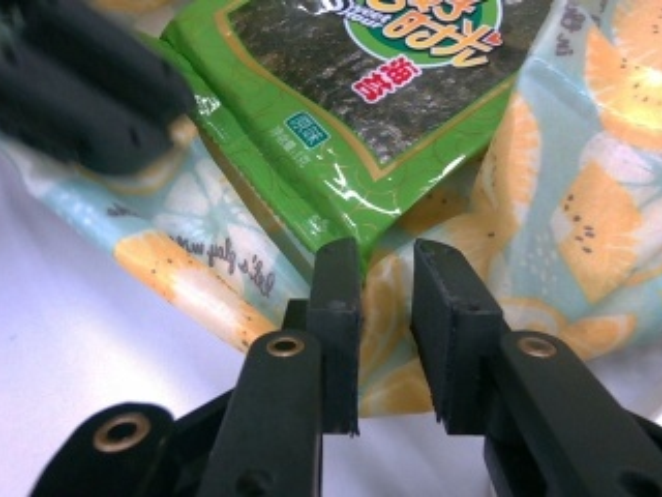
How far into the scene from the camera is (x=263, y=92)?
131mm

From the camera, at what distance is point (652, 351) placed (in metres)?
0.113

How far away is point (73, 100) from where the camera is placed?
0.087 metres

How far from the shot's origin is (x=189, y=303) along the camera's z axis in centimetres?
8.5

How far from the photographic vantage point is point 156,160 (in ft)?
0.311

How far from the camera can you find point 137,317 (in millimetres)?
135

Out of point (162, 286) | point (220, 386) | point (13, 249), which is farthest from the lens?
point (13, 249)

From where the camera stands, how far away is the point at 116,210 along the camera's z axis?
0.296ft

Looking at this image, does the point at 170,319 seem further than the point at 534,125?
Yes

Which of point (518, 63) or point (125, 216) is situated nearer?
point (125, 216)

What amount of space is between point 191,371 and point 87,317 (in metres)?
0.037

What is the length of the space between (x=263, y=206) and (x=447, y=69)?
6.9 cm

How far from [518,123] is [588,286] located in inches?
1.64

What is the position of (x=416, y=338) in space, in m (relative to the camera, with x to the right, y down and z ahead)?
(0.017, 0.018, 0.089)

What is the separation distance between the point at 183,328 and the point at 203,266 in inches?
1.98

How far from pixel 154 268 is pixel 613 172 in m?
0.099

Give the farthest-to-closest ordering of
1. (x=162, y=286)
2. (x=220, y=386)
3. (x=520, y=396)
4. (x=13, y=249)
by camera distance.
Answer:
(x=13, y=249) → (x=220, y=386) → (x=162, y=286) → (x=520, y=396)

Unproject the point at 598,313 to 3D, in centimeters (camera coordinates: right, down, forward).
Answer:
(6.1, 1.5, 10.0)

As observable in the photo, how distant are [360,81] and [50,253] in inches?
4.37

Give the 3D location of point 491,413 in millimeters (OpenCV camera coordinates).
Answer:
(25, 25, 68)

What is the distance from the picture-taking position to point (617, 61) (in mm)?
101

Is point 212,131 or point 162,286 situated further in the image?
point 212,131

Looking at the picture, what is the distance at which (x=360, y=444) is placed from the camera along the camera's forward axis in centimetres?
11.6
